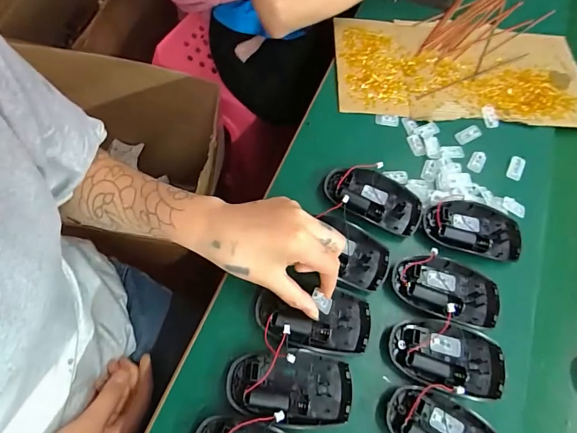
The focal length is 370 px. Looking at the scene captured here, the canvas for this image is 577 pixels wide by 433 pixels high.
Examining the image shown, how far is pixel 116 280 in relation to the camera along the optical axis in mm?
451

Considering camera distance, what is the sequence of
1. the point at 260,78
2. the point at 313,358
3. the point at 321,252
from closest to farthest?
the point at 321,252 < the point at 313,358 < the point at 260,78

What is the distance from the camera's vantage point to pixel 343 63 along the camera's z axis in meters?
0.49

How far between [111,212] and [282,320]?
193 mm

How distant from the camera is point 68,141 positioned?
0.990 feet

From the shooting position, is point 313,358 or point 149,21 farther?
point 149,21

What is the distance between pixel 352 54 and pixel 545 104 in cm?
26.2

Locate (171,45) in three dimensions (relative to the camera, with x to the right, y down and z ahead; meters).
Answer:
(-0.266, -0.389, 0.834)

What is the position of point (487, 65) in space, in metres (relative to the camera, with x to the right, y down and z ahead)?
(0.273, -0.208, 0.519)

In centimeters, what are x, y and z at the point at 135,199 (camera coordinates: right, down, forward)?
(-14.3, -1.6, 34.2)

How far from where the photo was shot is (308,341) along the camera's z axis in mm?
327

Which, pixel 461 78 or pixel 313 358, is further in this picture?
pixel 461 78

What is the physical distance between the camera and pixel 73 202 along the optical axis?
0.36 meters

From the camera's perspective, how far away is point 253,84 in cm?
72.1

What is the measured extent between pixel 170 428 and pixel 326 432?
0.424ft

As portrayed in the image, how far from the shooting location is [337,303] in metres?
0.35

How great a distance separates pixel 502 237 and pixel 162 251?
499 millimetres

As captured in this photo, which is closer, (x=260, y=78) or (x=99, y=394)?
(x=99, y=394)

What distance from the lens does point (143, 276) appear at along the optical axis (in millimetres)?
514

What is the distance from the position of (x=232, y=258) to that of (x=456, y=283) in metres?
0.23

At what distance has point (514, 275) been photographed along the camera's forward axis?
1.366ft

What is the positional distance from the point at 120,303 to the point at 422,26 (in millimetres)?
556

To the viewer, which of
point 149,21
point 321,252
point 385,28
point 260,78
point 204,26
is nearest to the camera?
point 321,252
